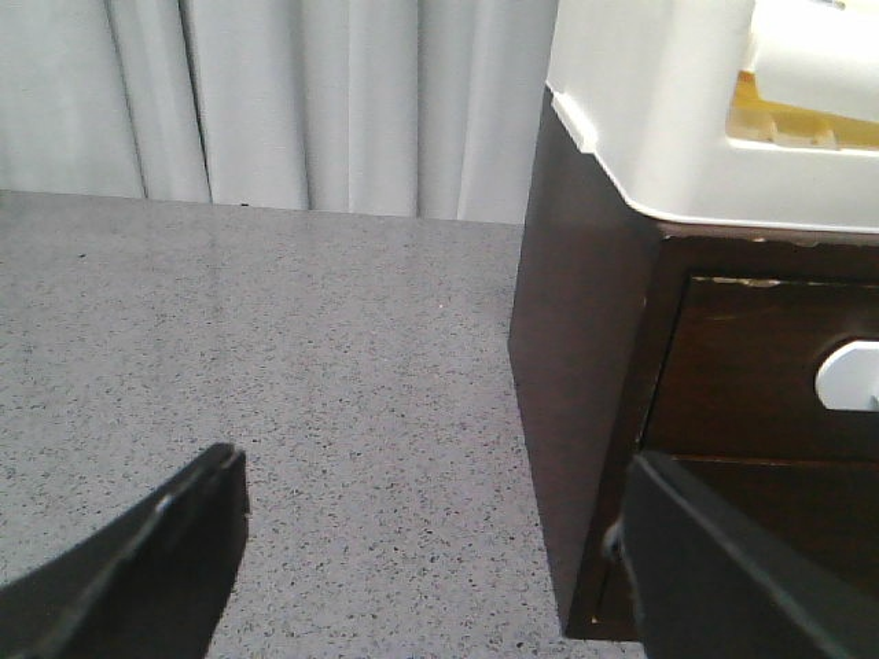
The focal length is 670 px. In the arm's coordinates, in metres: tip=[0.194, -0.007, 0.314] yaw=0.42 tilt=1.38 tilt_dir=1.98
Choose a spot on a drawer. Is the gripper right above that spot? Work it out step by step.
Drawer: pixel (761, 365)
Spot straight below the gripper: below the image
Error right in the image ≈ 0.122 m
Error up in the image ≈ 0.118 m
Image right, in the arm's axes = (cos(yaw), sin(yaw)) = (cos(0.42), sin(0.42)) = (0.913, 0.408)
Image up, in the arm's axes = (-sin(yaw), cos(yaw)) = (-0.408, 0.913)
Move = error right * image right + error up * image up = 0.122 * (0.913, 0.408) + 0.118 * (-0.408, 0.913) = (0.063, 0.158) m
Goal = tip + move = (0.194, -0.007) + (0.063, 0.158) = (0.257, 0.151) m
Length of the move = sqrt(0.063^2 + 0.158^2) = 0.170 m
Lined up (within 0.02 m)? 0.170 >= 0.02, so no
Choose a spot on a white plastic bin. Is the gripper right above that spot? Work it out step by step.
White plastic bin: pixel (673, 111)
Spot straight below the gripper: below the image
Error right in the image ≈ 0.075 m
Error up in the image ≈ 0.136 m
Image right, in the arm's axes = (cos(yaw), sin(yaw)) = (cos(0.42), sin(0.42)) = (0.913, 0.408)
Image up, in the arm's axes = (-sin(yaw), cos(yaw)) = (-0.408, 0.913)
Move = error right * image right + error up * image up = 0.075 * (0.913, 0.408) + 0.136 * (-0.408, 0.913) = (0.013, 0.155) m
Goal = tip + move = (0.194, -0.007) + (0.013, 0.155) = (0.207, 0.148) m
Length of the move = sqrt(0.013^2 + 0.155^2) = 0.156 m
Lined up (within 0.02 m)? 0.156 >= 0.02, so no
